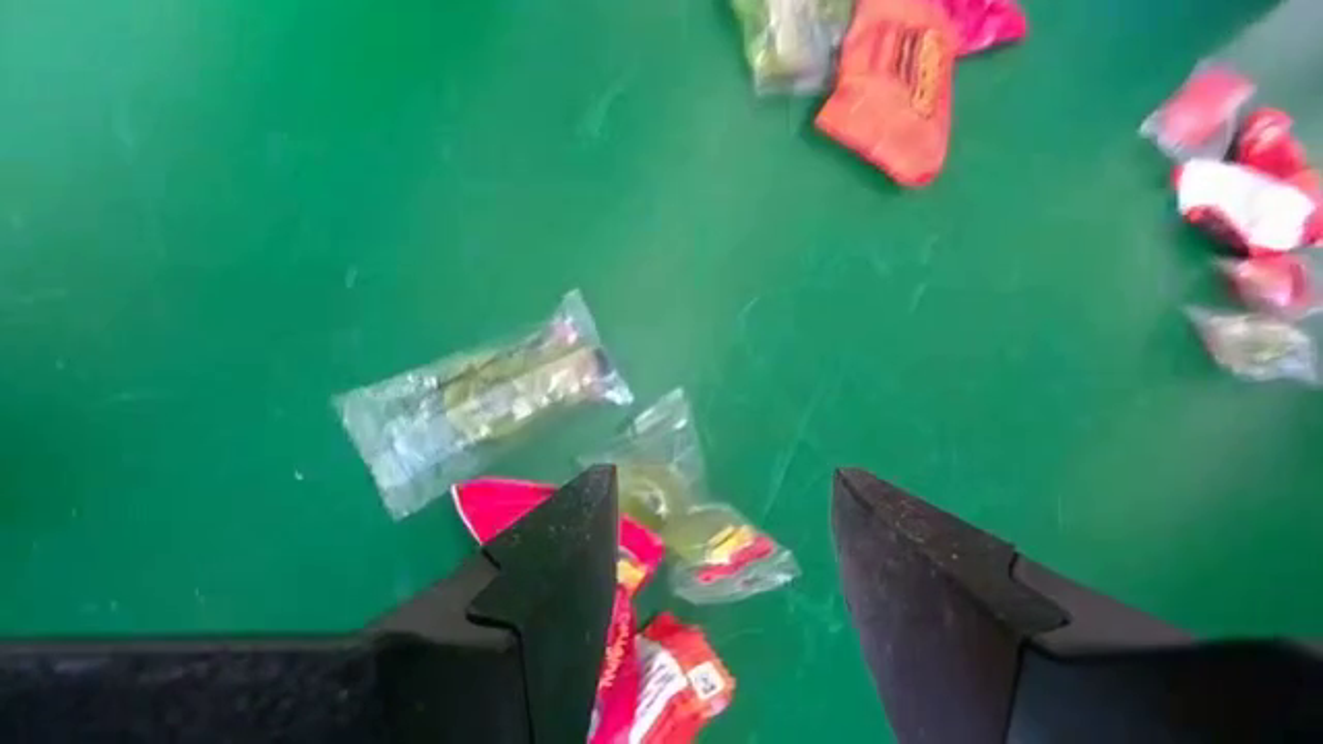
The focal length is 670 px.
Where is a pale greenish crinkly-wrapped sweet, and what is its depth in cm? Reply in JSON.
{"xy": [428, 420], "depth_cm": 19.3}
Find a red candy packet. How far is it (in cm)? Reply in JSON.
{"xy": [883, 114], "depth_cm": 25.3}
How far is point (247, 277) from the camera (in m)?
0.188
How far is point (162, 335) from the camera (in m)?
0.179
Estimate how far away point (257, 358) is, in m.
0.186
